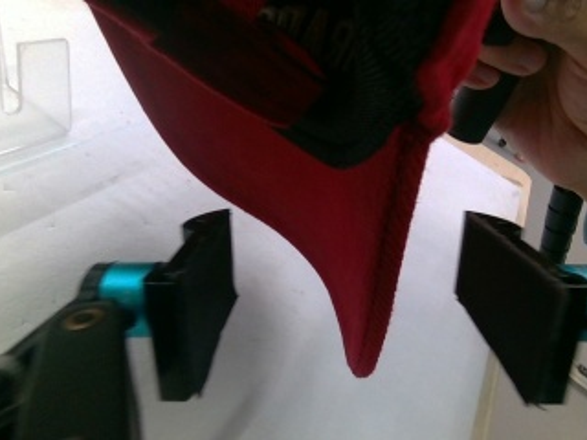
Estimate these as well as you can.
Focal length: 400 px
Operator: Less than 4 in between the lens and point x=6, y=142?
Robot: Nope
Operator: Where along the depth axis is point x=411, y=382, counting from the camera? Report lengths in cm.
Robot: About 22.8 cm
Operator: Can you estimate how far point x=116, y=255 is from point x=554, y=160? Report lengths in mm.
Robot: About 238 mm
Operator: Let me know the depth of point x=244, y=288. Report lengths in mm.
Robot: About 236 mm
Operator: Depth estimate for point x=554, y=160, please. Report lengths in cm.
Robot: About 19.8 cm
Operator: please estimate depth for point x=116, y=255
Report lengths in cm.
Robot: About 22.3 cm
